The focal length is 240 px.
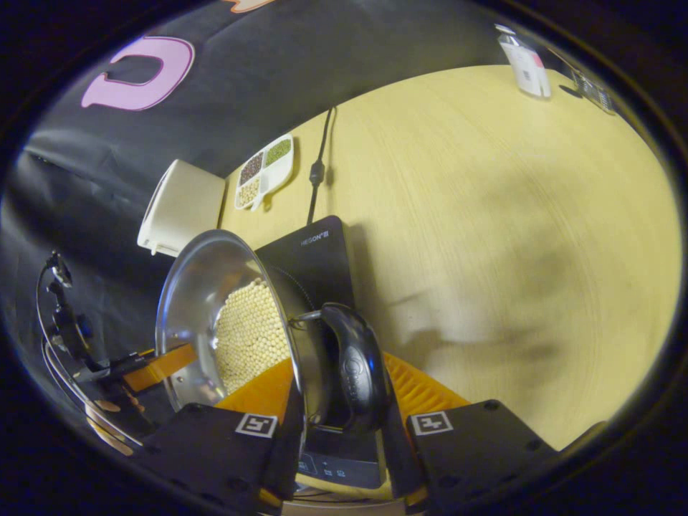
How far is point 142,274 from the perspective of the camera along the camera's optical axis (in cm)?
54.7

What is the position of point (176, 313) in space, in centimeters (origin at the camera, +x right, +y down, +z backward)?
(-25.1, 9.3, -26.8)

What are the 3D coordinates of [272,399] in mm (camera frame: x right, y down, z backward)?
(-33, 74, -84)

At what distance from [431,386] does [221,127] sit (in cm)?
58.9

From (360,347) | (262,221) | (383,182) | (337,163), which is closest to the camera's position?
(360,347)

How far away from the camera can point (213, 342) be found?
27.3cm

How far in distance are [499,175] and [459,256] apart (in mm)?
116

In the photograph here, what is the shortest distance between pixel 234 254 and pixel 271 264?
4.5cm

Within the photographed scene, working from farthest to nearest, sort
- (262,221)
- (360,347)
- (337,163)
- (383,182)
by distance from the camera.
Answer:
1. (262,221)
2. (337,163)
3. (383,182)
4. (360,347)

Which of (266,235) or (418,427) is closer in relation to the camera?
(418,427)

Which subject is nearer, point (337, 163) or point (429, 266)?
point (429, 266)

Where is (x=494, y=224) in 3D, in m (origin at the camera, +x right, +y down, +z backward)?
(0.147, -0.038, -0.189)

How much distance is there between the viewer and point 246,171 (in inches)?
17.36

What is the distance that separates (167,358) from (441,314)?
1.129 ft

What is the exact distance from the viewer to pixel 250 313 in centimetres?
24.2

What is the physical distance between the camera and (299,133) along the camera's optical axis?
1.340ft

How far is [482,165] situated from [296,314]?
0.838 feet

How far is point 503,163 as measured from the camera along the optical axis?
0.631 feet

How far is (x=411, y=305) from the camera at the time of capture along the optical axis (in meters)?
0.213

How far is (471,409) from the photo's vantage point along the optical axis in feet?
0.195

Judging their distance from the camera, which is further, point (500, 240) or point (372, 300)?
point (372, 300)

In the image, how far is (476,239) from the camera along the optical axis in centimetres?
19.6

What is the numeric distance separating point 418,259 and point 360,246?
0.228 feet
